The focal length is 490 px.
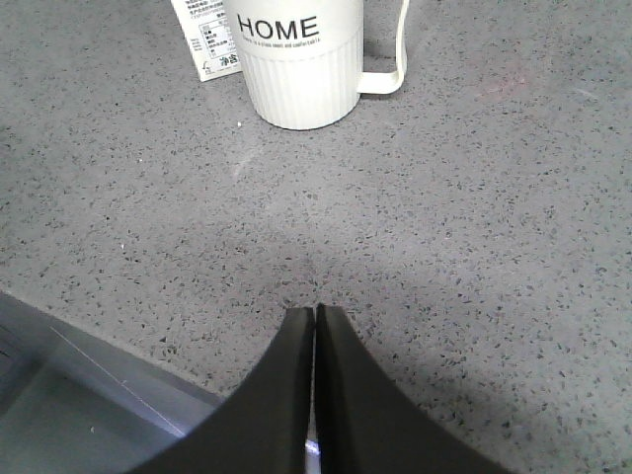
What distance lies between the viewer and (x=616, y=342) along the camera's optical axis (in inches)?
8.44

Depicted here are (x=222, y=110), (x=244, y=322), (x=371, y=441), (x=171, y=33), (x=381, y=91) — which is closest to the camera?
(x=371, y=441)

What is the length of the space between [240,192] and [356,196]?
0.229 ft

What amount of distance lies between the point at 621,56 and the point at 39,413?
49.21 inches

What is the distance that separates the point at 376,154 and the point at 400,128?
0.027 m

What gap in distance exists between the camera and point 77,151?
0.328 meters

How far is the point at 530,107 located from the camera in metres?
0.309

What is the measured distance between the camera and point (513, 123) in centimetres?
30.1

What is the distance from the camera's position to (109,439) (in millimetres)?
1055

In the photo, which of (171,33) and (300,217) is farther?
(171,33)

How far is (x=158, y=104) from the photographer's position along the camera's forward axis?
1.148 feet

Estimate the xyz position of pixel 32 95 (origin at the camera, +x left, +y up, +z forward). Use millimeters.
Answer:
(212, 98, 370)

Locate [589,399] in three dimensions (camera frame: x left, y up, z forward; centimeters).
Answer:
(-11.4, -7.2, 20.2)

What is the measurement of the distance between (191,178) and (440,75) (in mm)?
183

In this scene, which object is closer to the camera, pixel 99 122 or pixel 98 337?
pixel 98 337

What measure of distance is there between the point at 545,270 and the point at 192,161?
213mm

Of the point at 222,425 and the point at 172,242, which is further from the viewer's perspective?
the point at 172,242

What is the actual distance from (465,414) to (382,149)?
0.524 ft

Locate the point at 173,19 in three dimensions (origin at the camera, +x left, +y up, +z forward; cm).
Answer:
(11.8, 17.4, 41.4)

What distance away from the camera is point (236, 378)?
0.222m

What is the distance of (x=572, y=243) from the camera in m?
0.246

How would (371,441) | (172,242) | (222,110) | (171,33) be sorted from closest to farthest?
(371,441), (172,242), (222,110), (171,33)

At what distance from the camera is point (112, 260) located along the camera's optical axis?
0.271m
